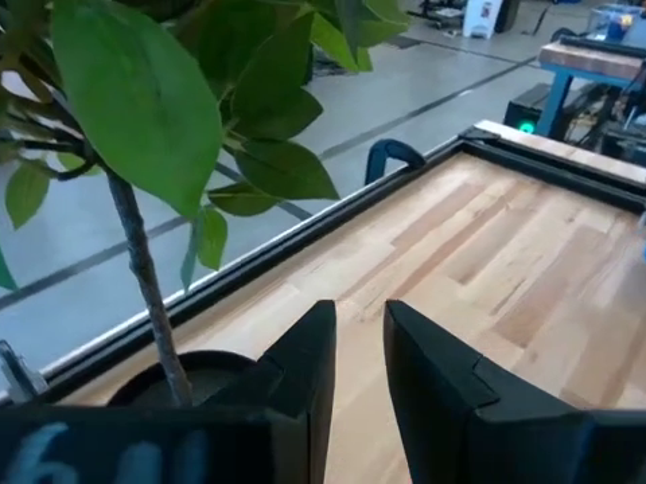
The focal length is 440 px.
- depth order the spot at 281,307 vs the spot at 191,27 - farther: the spot at 281,307
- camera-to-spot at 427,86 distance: 3.96 m
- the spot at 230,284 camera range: 0.49 m
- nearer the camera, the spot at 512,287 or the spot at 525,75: the spot at 512,287
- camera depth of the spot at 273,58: 0.11 m
